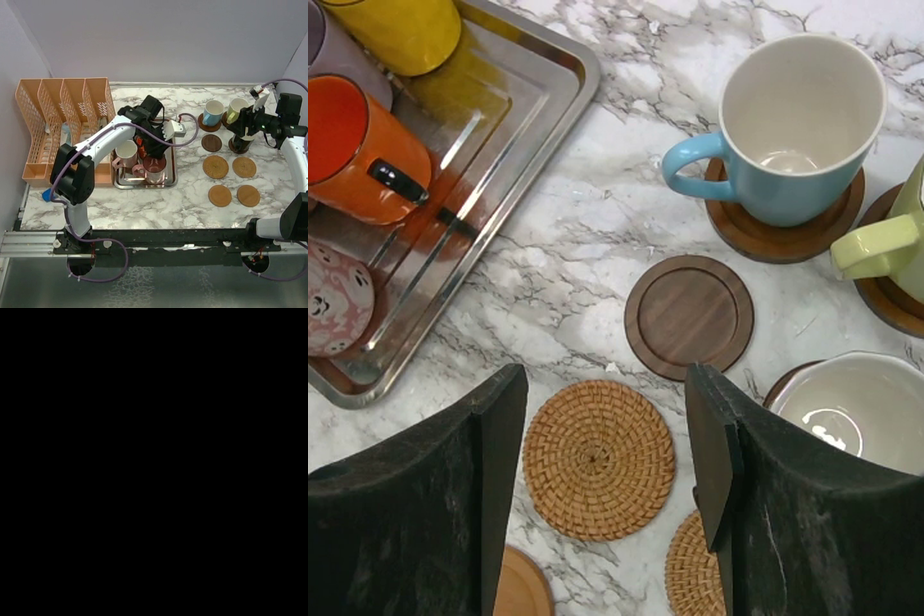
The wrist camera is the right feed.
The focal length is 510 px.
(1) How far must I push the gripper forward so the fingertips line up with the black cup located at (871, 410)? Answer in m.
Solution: about 0.042 m
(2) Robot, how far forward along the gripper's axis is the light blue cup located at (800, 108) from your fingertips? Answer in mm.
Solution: about 206 mm
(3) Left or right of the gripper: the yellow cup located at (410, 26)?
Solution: left
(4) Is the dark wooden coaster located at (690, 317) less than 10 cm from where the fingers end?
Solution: no
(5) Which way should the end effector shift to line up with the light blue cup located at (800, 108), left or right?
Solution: right
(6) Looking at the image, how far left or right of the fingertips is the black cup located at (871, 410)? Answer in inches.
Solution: 5.2 in right
